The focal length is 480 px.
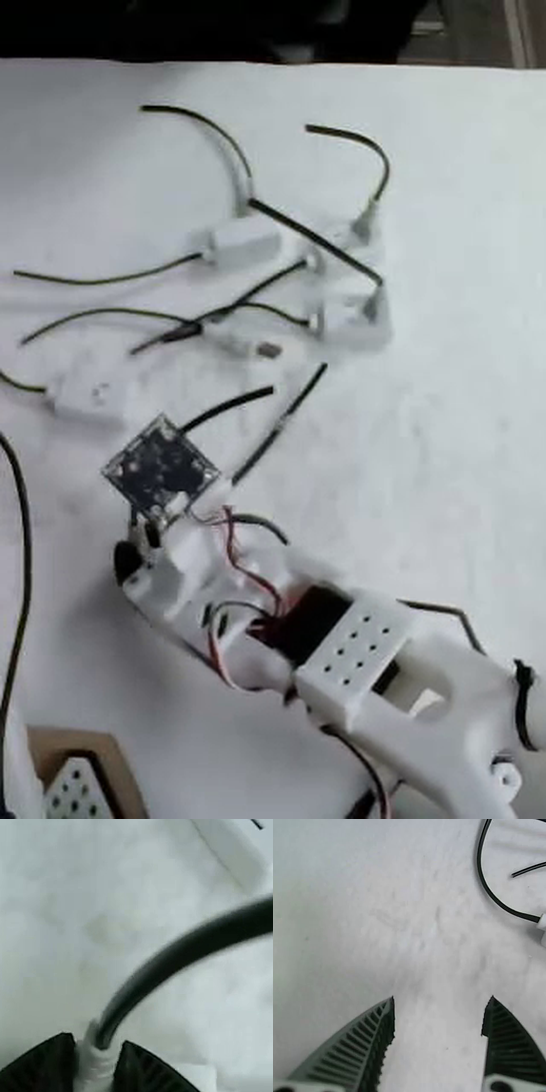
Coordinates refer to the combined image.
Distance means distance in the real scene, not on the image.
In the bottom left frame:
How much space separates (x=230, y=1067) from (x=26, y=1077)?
0.07 m

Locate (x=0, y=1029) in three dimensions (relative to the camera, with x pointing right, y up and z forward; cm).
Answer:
(-4.5, -2.4, 15.5)

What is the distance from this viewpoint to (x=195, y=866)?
17.7cm

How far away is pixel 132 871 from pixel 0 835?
0.171ft

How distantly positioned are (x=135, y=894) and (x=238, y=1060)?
2.65 inches

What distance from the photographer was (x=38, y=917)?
16.9 cm

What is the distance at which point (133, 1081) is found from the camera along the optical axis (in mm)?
119

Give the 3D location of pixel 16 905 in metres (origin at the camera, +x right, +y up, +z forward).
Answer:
(-0.043, 0.018, 0.171)

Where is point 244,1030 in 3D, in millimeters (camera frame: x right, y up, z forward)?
(35, -24, 158)

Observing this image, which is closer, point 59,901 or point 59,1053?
point 59,1053

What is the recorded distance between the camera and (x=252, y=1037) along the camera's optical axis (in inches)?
6.19

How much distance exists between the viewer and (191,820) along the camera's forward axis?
0.605ft

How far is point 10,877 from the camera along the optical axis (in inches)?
6.88

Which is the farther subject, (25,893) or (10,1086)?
(25,893)

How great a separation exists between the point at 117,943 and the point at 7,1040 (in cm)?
5.0

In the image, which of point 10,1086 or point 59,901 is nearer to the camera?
point 10,1086

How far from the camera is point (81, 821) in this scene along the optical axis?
0.18 meters

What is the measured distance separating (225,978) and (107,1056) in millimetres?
59

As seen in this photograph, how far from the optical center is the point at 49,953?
16.4cm

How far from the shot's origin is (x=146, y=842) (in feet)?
0.59
